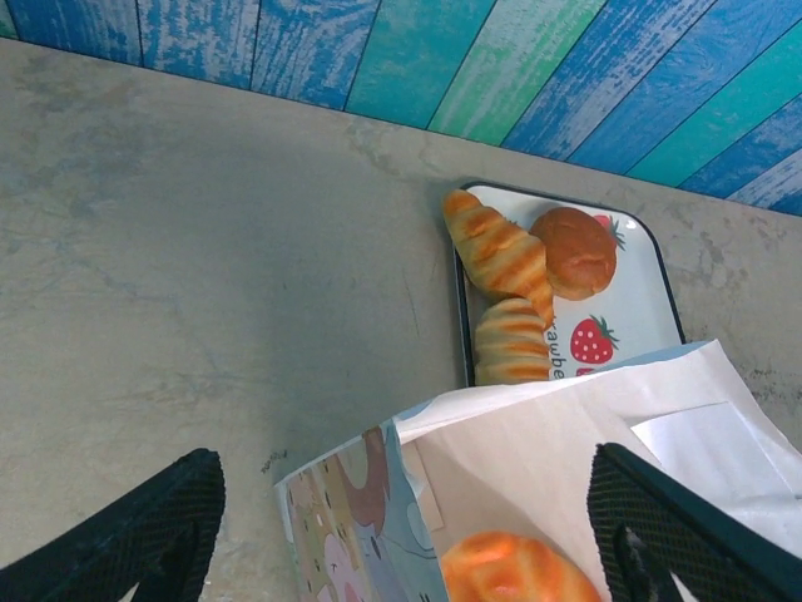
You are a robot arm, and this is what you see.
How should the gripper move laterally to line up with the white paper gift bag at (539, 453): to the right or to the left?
Right
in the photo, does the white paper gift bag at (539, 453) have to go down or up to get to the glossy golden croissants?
Up
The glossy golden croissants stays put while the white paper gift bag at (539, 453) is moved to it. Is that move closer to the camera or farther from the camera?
Farther
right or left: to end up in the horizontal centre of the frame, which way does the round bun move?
Left
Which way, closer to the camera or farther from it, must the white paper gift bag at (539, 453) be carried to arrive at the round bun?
Farther
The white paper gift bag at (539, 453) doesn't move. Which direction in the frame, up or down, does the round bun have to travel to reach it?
Down
